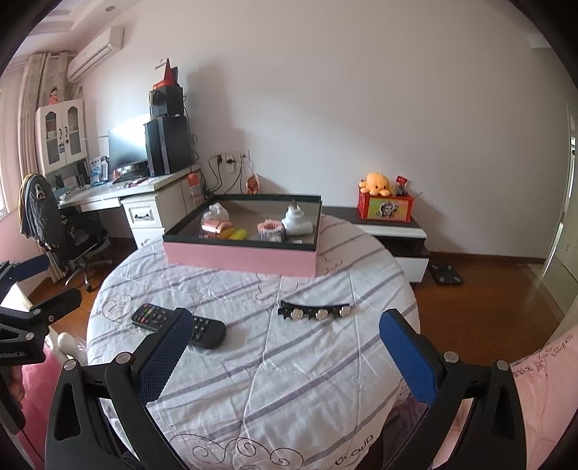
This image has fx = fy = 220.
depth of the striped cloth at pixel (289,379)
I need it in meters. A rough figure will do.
It's 0.20 m away.
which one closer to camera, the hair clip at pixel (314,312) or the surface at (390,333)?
The surface at (390,333).
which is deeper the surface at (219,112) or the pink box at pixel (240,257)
Farther: the surface at (219,112)
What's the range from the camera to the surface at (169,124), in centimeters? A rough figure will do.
The depth is 106 cm.
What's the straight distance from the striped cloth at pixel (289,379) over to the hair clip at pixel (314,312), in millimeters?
approx 95 mm
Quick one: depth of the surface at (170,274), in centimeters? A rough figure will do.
I'd say 36 cm.
